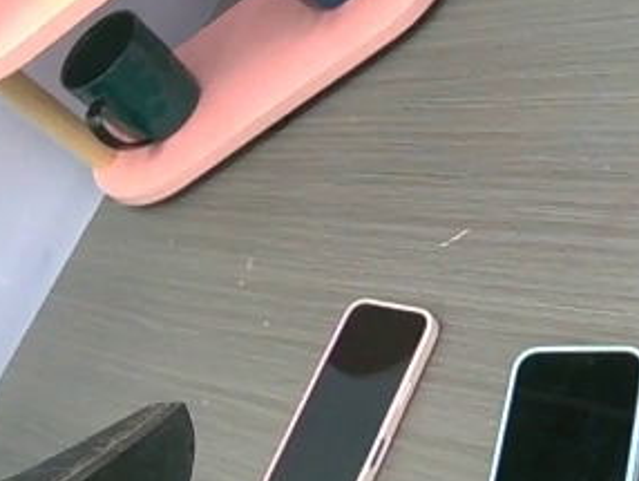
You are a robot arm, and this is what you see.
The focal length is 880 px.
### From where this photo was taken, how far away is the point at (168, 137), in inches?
It's roughly 32 inches from the lens.

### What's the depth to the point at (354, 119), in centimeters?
About 73 centimeters.

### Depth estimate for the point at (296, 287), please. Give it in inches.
26 inches from the camera.

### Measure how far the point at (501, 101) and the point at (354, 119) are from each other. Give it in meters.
Straight line: 0.14 meters.

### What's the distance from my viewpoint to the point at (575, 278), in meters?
Looks like 0.52 meters.

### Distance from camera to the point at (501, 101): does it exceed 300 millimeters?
Yes

